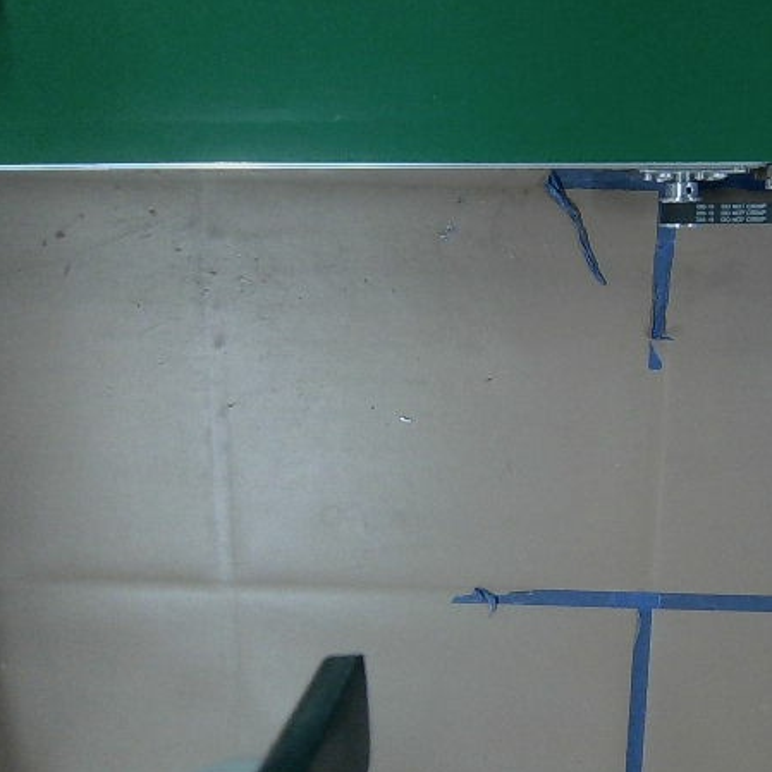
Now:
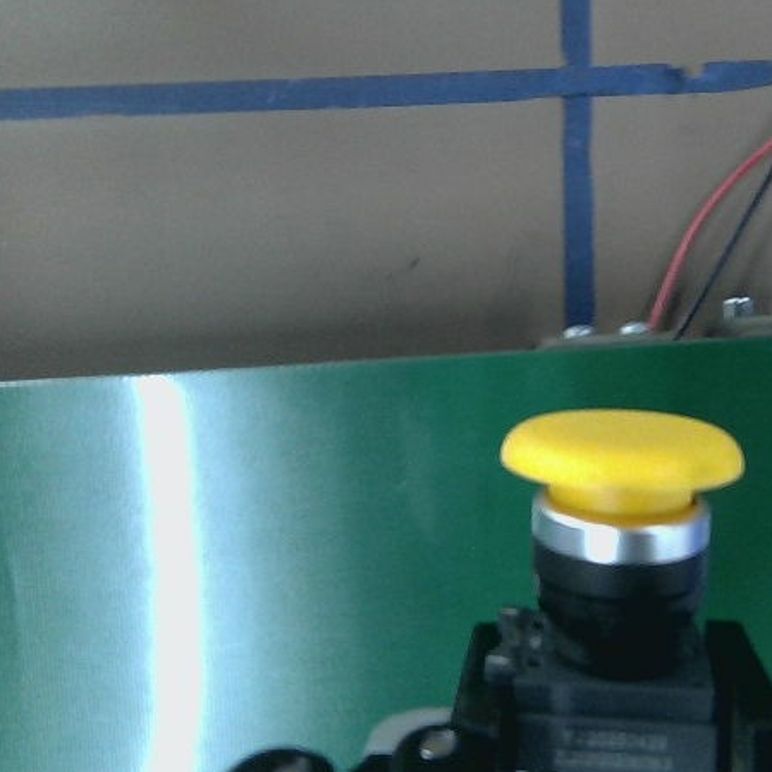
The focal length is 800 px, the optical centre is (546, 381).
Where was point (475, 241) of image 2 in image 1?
out of view
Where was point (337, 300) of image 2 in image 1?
out of view
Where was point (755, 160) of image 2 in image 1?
out of view
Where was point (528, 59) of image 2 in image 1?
out of view
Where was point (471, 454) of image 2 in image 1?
out of view
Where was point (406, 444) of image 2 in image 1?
out of view
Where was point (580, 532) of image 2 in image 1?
out of view
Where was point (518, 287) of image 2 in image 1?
out of view
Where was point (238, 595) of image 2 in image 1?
out of view
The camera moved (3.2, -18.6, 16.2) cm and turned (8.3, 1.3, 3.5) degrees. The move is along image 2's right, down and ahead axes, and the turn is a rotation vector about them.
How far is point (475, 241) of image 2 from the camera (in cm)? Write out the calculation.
In image 1: out of view, so can't triangulate
Depth by eye ≈ 26.9 cm
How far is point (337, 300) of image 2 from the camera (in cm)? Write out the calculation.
In image 1: out of view, so can't triangulate
Depth by eye ≈ 27.0 cm
